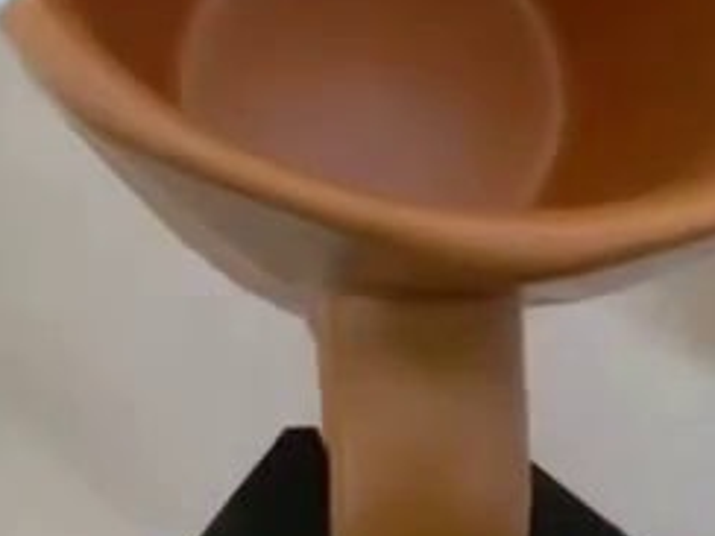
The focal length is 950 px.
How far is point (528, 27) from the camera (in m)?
0.143
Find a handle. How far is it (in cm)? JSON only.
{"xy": [423, 355], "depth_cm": 7.4}
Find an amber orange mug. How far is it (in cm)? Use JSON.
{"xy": [473, 39], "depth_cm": 14.5}
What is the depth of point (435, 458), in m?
0.073
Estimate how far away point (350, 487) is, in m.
0.074
